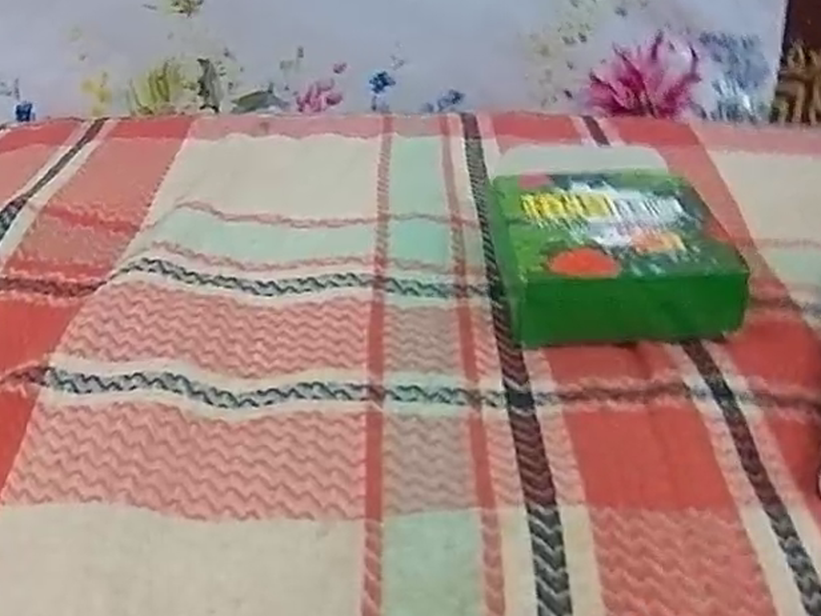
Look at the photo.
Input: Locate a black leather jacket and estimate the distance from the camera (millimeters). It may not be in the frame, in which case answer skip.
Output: skip
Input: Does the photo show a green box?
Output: yes
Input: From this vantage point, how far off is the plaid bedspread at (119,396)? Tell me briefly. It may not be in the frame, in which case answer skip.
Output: In this image, the depth of the plaid bedspread at (119,396) is roughly 209 mm.
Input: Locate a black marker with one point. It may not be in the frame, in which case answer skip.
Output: skip
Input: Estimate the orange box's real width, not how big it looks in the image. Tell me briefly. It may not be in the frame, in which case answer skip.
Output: skip
